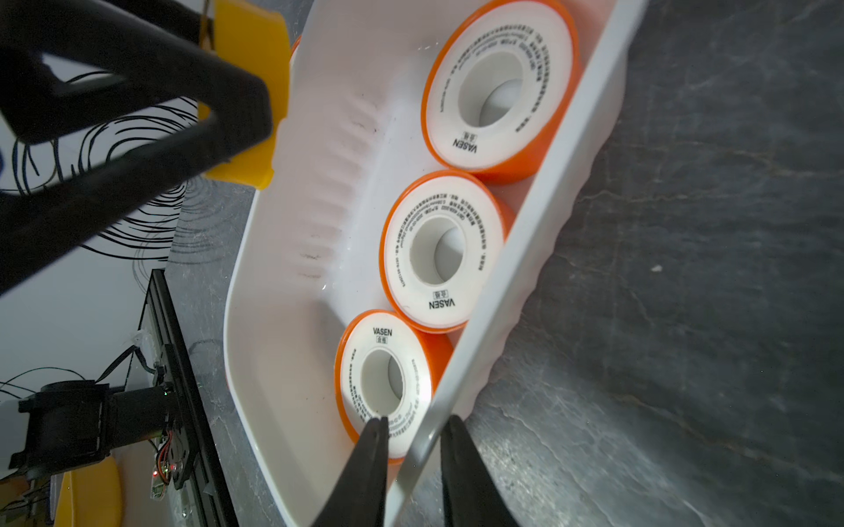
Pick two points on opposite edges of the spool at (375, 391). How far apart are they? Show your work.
True size ≈ 6.8 cm
Edges: (354, 442), (406, 323)
Apparent size = sqrt((406 - 354)^2 + (442 - 323)^2) = 130 px
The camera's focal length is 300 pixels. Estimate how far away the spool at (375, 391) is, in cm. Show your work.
Distance from the camera = focal length * true size / apparent size = 300 * 6.8 / 130 = 15.7 cm
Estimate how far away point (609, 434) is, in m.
0.114
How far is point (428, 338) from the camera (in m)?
0.141
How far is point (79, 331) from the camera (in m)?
0.574
